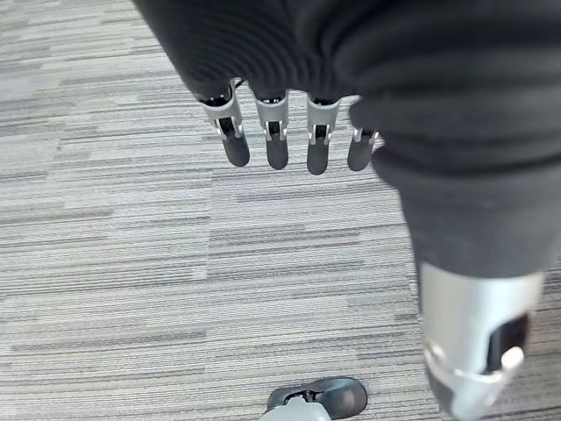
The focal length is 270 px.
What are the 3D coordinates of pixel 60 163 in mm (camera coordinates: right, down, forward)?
(-659, -183, 800)

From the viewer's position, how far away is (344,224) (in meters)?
0.703

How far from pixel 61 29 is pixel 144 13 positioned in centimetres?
154.7

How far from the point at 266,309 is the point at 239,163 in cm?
49.1

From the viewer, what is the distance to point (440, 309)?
72mm

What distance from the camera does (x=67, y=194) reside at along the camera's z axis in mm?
753

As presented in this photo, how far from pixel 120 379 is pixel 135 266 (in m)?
0.240

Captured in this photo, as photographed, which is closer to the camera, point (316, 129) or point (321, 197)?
point (316, 129)

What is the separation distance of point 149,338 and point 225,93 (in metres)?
0.626

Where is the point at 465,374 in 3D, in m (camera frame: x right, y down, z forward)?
(0.049, 0.040, 0.075)

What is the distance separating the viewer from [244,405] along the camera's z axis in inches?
20.68

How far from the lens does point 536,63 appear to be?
4.4 centimetres

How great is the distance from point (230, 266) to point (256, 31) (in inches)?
24.39

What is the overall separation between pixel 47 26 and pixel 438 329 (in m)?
1.697

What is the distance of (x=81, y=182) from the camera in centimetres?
77.1

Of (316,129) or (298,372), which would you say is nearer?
(316,129)

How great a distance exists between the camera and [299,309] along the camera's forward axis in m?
0.613

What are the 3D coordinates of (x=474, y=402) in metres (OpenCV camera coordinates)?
(0.054, 0.051, 0.079)

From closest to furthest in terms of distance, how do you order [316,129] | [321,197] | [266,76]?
1. [266,76]
2. [316,129]
3. [321,197]

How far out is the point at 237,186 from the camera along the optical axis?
75.8cm

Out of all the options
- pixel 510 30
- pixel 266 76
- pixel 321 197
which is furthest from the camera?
pixel 321 197

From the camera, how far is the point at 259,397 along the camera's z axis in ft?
1.737

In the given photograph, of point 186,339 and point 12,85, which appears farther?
point 12,85
